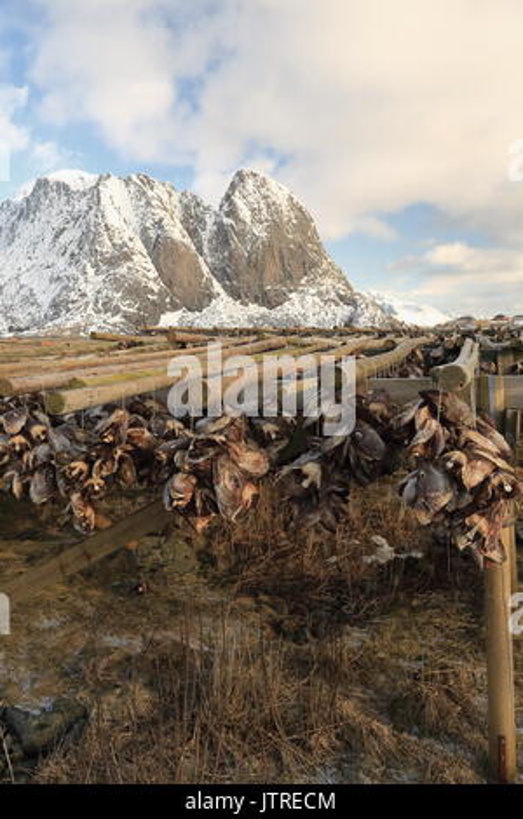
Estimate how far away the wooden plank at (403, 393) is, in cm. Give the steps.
Endpoints: (367, 387), (432, 387)
Real span ≈ 36.4 cm
Span in pixels = 432 - 367 = 65 px
Focal length ≈ 530 px
Depth = focal length * real span / span in pixels = 530 * 36.4 / 65 = 296.8 cm
